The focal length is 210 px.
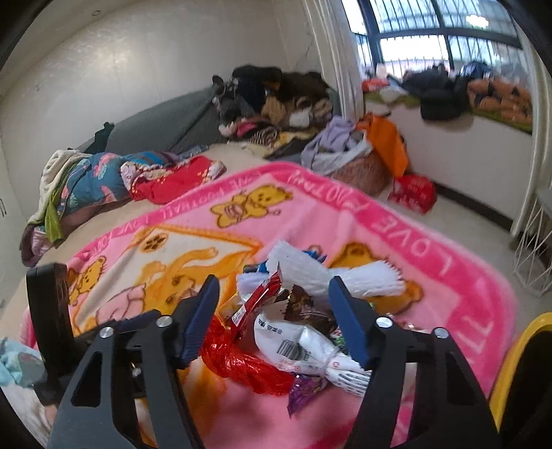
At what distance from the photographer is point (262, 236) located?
1.353 ft

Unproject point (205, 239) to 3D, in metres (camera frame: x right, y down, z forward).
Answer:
(-0.152, 0.029, 0.449)

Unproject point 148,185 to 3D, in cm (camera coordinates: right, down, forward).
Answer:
(-66.3, -21.5, 96.0)

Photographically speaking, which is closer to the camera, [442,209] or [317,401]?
[317,401]

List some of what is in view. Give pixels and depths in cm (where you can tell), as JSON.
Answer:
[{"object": "red bag", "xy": [412, 193], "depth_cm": 117.6}, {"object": "white printed wrapper", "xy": [304, 349], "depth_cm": 15.9}, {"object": "red snack packet", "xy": [257, 304], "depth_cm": 16.5}, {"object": "white wire stool", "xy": [535, 249]}]

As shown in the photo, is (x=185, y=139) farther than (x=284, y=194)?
Yes

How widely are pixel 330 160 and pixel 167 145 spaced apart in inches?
58.69

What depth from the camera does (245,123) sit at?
149.1 cm

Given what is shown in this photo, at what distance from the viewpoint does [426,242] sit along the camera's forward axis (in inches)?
11.14

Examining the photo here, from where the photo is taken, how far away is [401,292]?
0.581ft

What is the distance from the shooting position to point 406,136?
1.266 metres

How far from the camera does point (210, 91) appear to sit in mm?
1721

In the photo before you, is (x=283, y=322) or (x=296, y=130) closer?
(x=283, y=322)

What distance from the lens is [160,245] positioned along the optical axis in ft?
1.577

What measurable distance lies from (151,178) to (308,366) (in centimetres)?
120.9

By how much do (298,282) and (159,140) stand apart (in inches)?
81.20

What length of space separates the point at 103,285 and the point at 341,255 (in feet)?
1.675

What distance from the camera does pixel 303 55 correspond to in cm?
158.9
